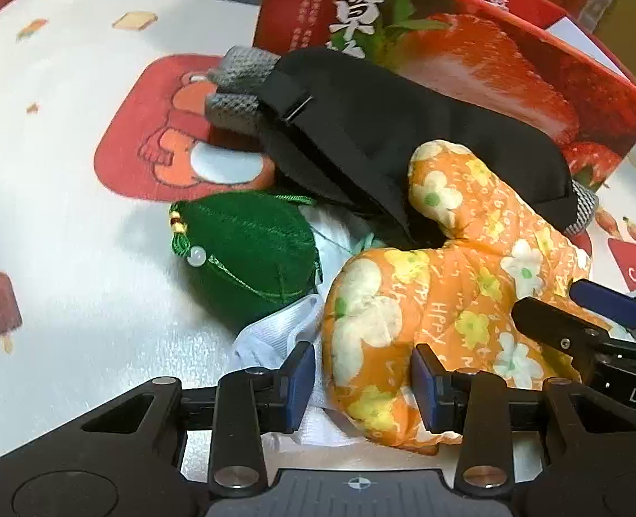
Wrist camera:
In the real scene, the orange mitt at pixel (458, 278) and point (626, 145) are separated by 22.4 cm, point to point.
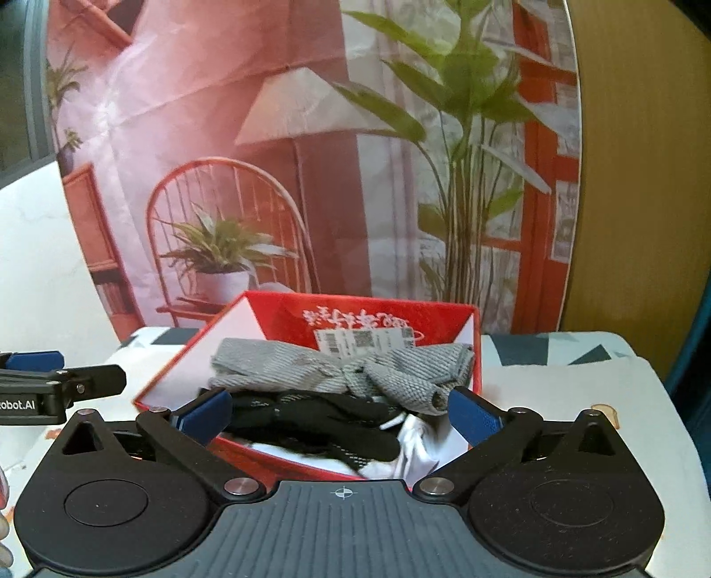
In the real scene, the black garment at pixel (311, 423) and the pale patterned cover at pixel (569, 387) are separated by 35.8 cm, point to point.
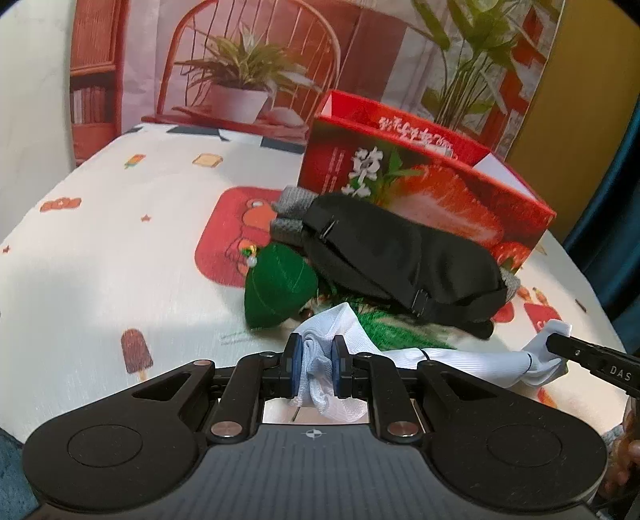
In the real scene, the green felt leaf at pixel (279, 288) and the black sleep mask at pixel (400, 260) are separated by 12.1 cm, point to point.
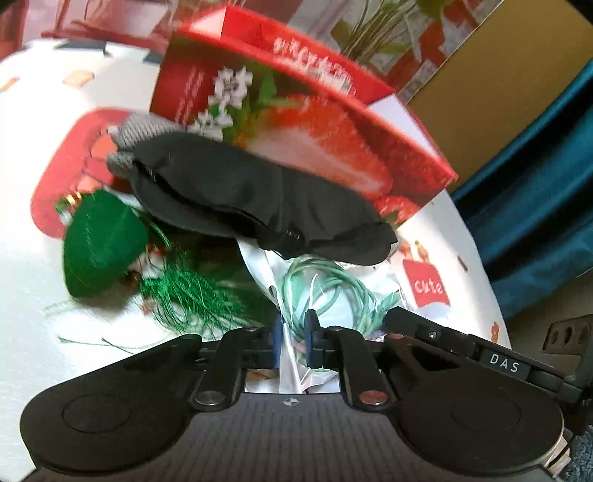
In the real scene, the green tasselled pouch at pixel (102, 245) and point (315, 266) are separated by 14.4 cm, point to point.
